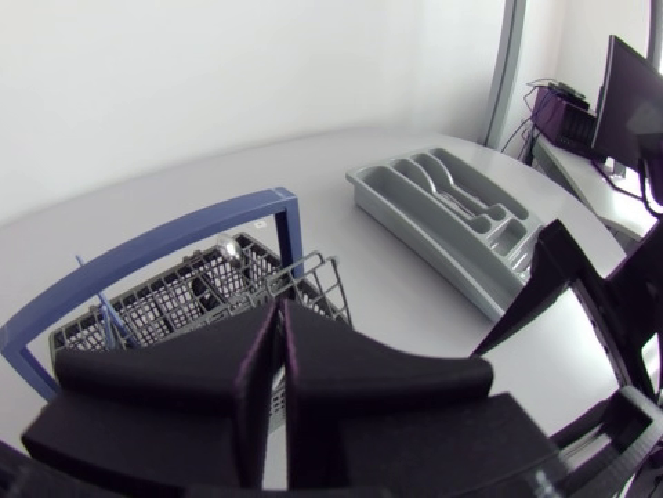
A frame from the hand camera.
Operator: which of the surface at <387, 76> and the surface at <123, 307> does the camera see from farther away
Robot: the surface at <387, 76>
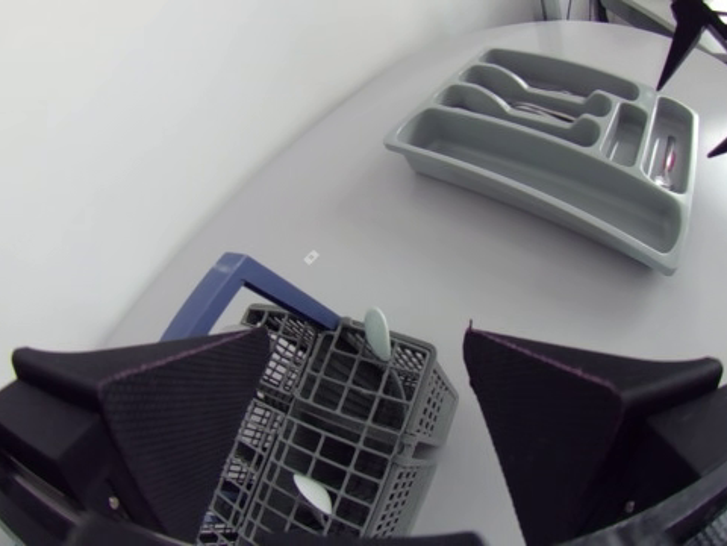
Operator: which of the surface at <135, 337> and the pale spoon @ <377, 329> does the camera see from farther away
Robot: the surface at <135, 337>
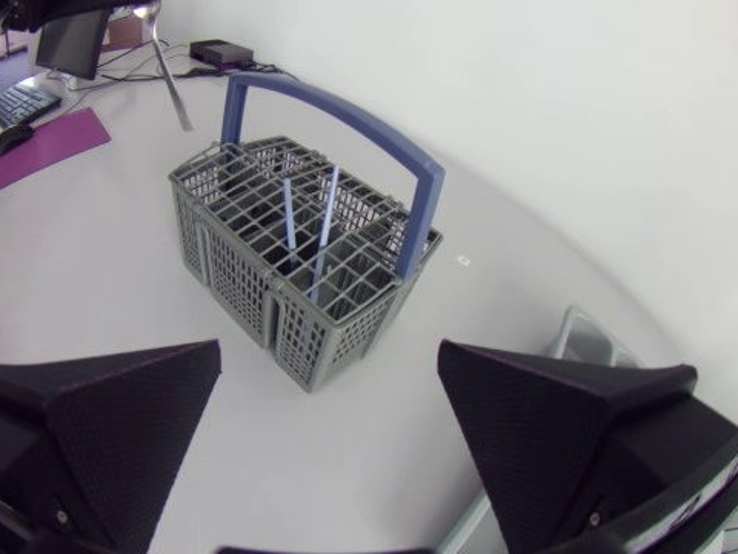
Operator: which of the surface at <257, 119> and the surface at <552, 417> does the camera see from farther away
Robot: the surface at <257, 119>
